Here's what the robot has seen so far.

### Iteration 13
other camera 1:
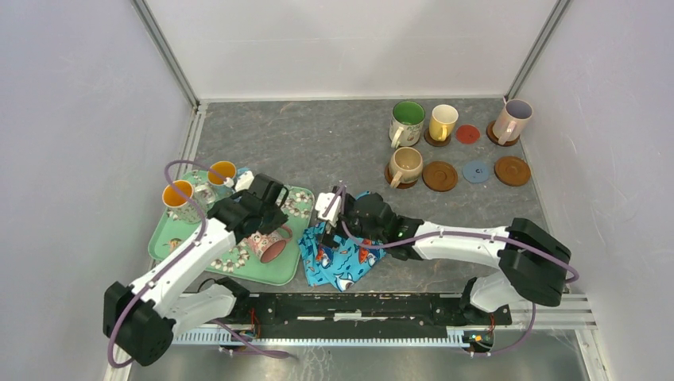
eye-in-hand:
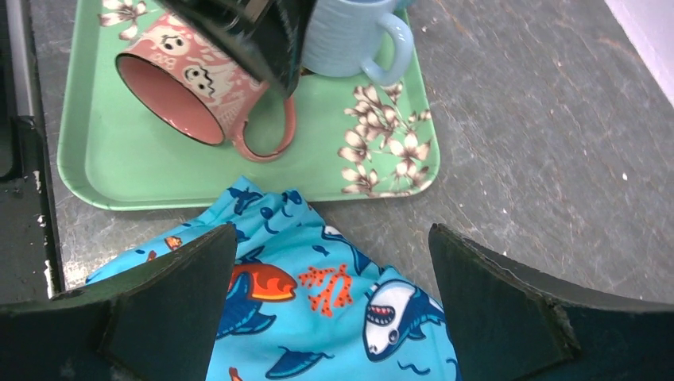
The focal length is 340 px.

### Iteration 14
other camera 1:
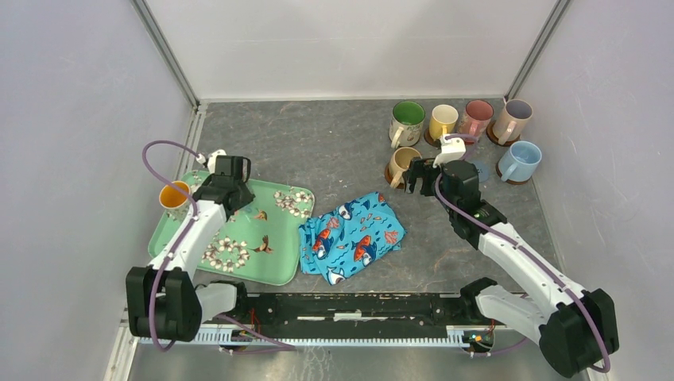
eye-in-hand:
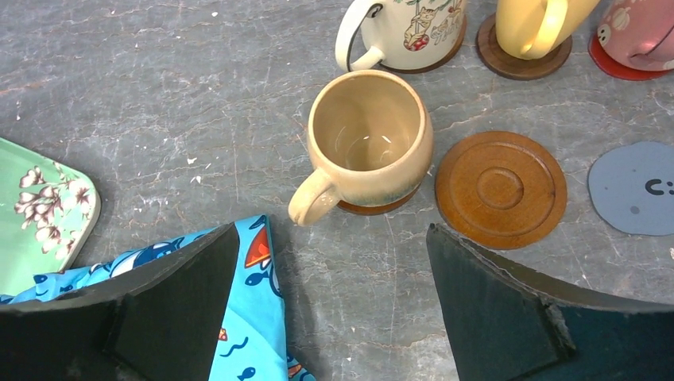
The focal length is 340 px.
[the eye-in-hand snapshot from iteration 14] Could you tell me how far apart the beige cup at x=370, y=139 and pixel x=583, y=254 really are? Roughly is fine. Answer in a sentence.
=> The actual distance between the beige cup at x=370, y=139 and pixel x=583, y=254 is close to 8 in.
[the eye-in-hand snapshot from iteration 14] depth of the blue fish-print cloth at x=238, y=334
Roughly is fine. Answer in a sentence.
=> From the lens, the blue fish-print cloth at x=238, y=334 is about 10 in away.
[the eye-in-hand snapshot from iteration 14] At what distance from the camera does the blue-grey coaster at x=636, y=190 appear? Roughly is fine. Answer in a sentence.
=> The distance between the camera and the blue-grey coaster at x=636, y=190 comes out to 11 in.
